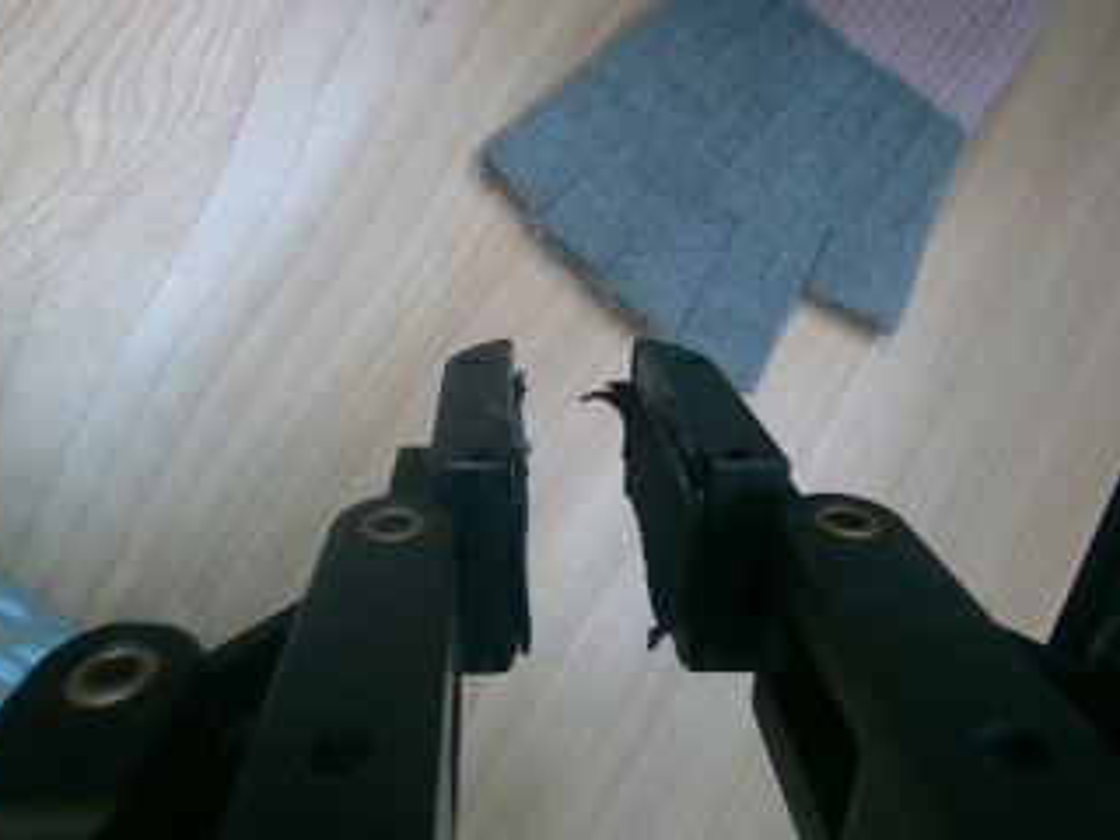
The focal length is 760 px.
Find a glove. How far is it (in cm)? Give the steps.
Location: (726, 169)
Edge pixels: (600, 55), (932, 213)
Size in pixels = √((932 - 600)² + (213 - 55)²) = 368 px
Physical size ≈ 10.6 cm
Depth = focal length × physical size / size in pixels = 760 × 10.6 / 368 = 21.9 cm
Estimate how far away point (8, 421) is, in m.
0.168
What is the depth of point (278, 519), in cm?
17.3
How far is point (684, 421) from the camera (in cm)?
8.9
